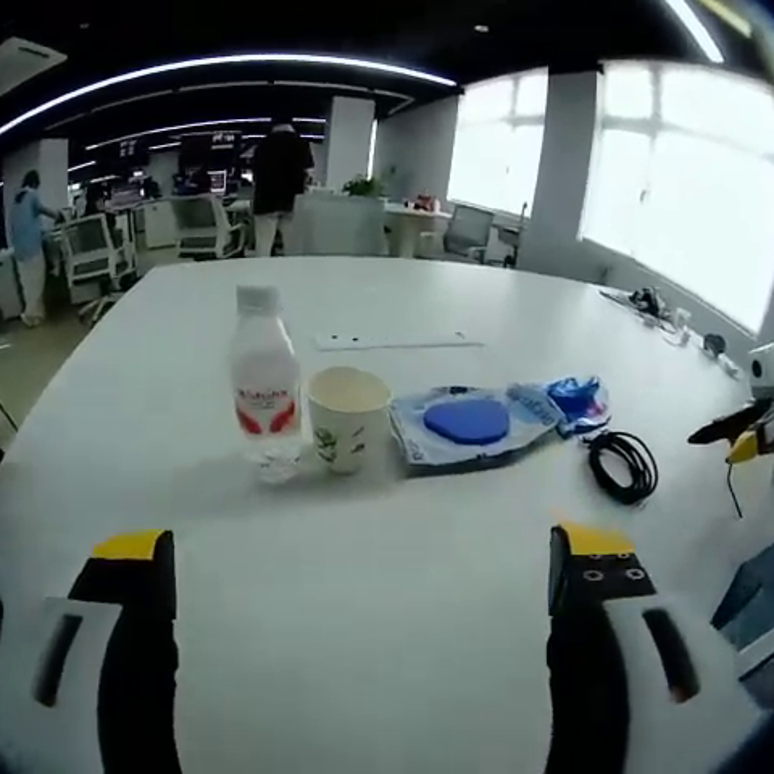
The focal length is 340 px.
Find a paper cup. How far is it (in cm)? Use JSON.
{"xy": [349, 420], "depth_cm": 27.0}
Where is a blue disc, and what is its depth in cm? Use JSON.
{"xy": [466, 421], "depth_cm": 36.9}
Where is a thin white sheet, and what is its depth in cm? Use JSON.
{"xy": [397, 341], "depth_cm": 55.5}
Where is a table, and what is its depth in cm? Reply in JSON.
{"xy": [368, 645], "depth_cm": 18.0}
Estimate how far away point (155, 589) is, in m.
0.066
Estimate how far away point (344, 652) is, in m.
0.175
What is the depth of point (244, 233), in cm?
263.9
